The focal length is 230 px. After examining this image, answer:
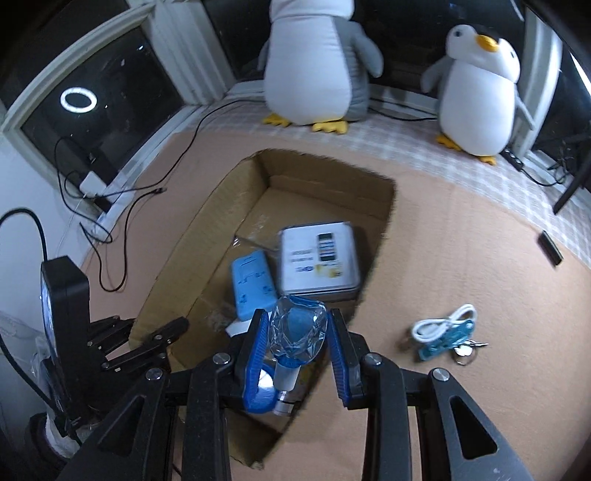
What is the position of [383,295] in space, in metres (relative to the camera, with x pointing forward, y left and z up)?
(0.205, -0.083, -0.037)

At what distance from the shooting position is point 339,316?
0.357 feet

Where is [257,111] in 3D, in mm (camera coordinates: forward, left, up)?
(405, 82, 305)

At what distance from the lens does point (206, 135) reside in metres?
0.40

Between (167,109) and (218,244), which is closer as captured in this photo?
(218,244)

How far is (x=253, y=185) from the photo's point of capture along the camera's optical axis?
0.26 meters

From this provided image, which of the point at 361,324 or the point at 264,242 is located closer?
the point at 361,324

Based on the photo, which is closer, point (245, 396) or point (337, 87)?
point (245, 396)

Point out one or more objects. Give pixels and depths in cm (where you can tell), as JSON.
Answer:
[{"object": "black bar", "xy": [550, 248]}, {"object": "small clear blue bottle", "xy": [297, 329]}, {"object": "white cable", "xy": [443, 324]}, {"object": "blue clip", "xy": [445, 342], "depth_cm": 15.5}]

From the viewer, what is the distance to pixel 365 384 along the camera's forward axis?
0.07 m

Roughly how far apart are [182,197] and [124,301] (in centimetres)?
19.2

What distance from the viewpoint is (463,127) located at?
0.705 ft

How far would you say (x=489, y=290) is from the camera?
0.18 meters

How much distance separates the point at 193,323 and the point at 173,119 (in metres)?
0.54

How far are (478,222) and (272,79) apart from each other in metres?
0.36

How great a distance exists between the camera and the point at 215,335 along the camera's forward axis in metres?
0.22

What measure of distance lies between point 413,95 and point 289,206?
333 mm

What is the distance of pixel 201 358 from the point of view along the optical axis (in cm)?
20.8
